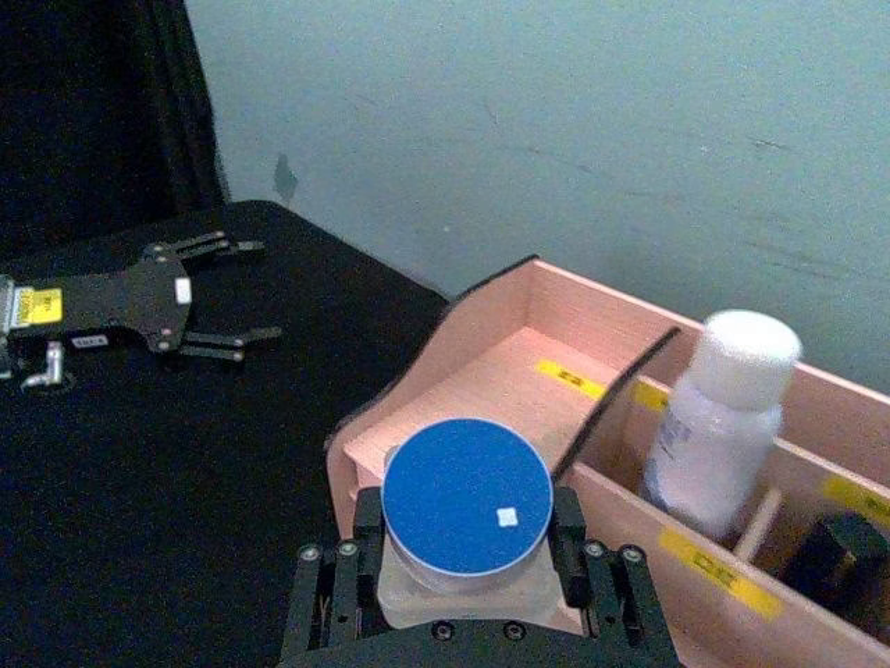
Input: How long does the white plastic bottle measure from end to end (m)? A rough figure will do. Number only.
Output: 0.10
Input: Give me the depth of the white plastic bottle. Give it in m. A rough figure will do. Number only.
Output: 0.22
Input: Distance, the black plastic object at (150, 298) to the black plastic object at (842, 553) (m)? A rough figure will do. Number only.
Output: 0.37
